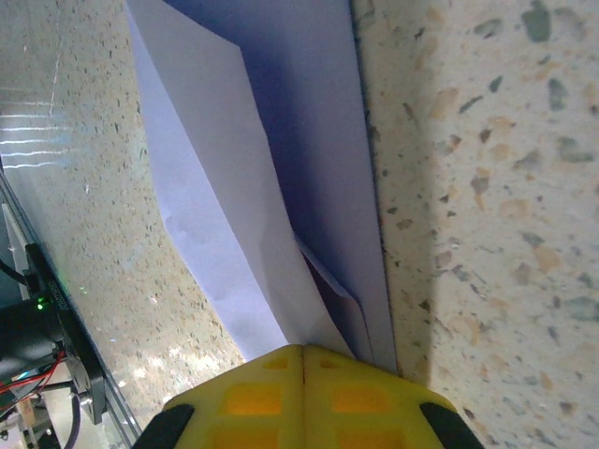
Input: What distance is there between pixel <376, 285> and pixel <25, 112> (centimetres)?
Output: approximately 33.3 cm
Input: Is pixel <119, 347> nearer than 40 cm to the camera or not? Answer yes or no.
Output: yes
Input: Need the farther of pixel <206, 339> and pixel <185, 404> from the camera.
Output: pixel <206, 339>
Input: In this photo, does pixel <255, 160> lie less than 20 cm from the point the shot was taken from? Answer yes or no.
Output: yes
Input: Pixel <376, 285> is how far from the camera (centimetres)?
Output: approximately 7.3 cm
Input: Of the two, pixel <226, 71> and pixel <25, 112>, which one is farther back?
Output: pixel <25, 112>
Input: Please compute the straight-line distance between pixel <119, 347> and pixel <226, 71>. [centimetres]
Output: approximately 20.8 cm
